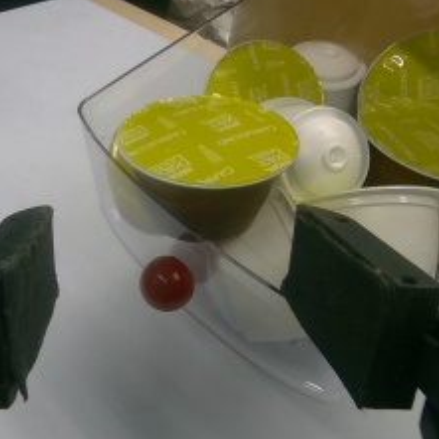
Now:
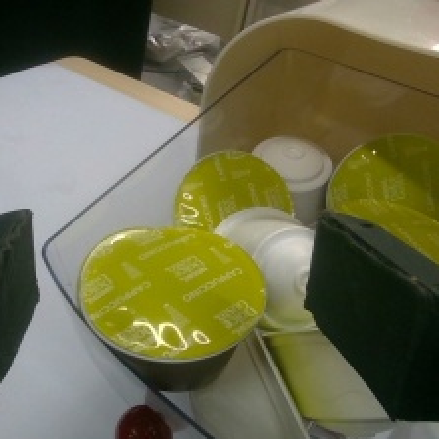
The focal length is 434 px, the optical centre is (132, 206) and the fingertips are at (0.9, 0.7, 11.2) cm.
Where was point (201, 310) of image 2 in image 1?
[235, 152]
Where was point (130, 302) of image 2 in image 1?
[165, 144]
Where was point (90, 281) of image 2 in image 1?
[126, 129]
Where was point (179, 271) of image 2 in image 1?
[214, 124]
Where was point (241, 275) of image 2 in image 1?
[274, 131]
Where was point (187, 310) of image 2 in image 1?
[221, 151]
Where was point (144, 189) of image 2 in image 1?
[176, 71]
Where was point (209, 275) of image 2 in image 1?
[243, 128]
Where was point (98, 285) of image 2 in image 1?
[134, 132]
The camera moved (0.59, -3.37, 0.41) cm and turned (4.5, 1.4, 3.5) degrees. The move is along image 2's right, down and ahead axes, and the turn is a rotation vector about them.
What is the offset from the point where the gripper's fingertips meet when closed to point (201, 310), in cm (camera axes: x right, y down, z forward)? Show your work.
Match in image 1: (235, 152)
Lens distortion: small
Corrected for the turn = (235, 152) rotated by (-4.5, -1.4, -3.5) degrees = (221, 181)
Disparity in y = 181 − 310 = -129 px
Pixels from centre = 181 − 206 = -25 px
Depth = (focal length × move down − pixels from centre × move ahead) ÷ disparity = (434 × (-3.37) − (-25) × 0.41) ÷ (-129) = (-1462.58 − (-10.25)) ÷ (-129) = -1452.33 ÷ (-129) = 11.3 cm
Right of the camera = (x − centre x) × depth ÷ focal length = (201 − 132) × 11.3 ÷ 434 = 1.8 cm
Down from the camera = (y − centre y) × depth ÷ focal length = (310 − 206) × 11.3 ÷ 434 = 2.7 cm
From the fingertips = (right, down, depth) − fingertips = (1.8, 2.7, 11.3) − (0.9, 0.7, 11.2) = (0.9, 2.0, 0.1) cm
Between the fingers? no
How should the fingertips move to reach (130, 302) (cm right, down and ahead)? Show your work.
Match in image 1: (165, 144)
Lens distortion: small
Corrected for the turn = (165, 144) rotated by (-4.5, -1.4, -3.5) degrees = (151, 177)
Disparity in y = 177 − 302 = -125 px
Pixels from centre = 177 − 206 = -29 px
Depth = (focal length × move down − pixels from centre × move ahead) ÷ disparity = (434 × (-3.37) − (-29) × 0.41) ÷ (-125) = (-1462.58 − (-11.89)) ÷ (-125) = -1450.69 ÷ (-125) = 11.6 cm
Right of the camera = (x − centre x) × depth ÷ focal length = (130 − 132) × 11.6 ÷ 434 = -0.1 cm
Down from the camera = (y − centre y) × depth ÷ focal length = (302 − 206) × 11.6 ÷ 434 = 2.6 cm
From the fingertips = (right, down, depth) − fingertips = (-0.1, 2.6, 11.6) − (0.9, 0.7, 11.2) = (-1.0, 1.9, 0.4) cm
Between the fingers? no
